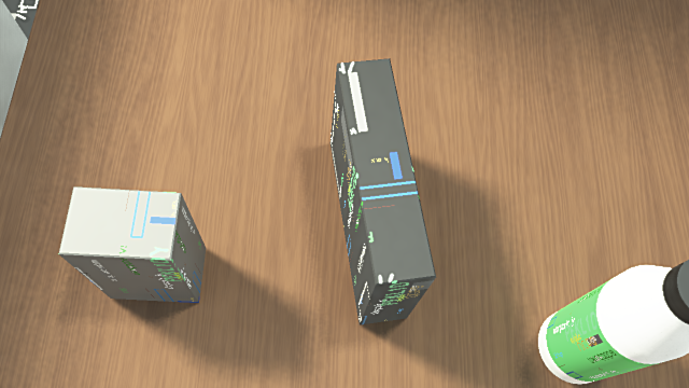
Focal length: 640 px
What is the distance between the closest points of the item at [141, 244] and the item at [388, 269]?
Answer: 96 mm
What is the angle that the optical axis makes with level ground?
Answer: 67°
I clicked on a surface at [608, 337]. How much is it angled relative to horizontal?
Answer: 90°
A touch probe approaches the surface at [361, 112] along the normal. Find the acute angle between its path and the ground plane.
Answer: 90°
